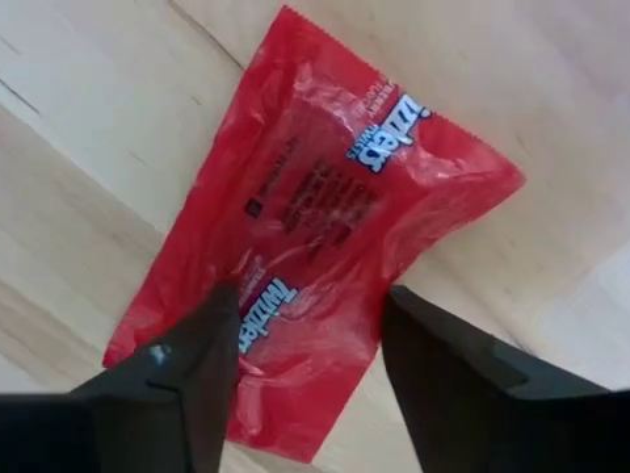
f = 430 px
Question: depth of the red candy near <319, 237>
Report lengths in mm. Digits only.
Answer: 88

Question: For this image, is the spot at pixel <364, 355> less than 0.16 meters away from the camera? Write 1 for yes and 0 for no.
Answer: 1

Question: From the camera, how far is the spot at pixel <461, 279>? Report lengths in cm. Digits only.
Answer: 10.3

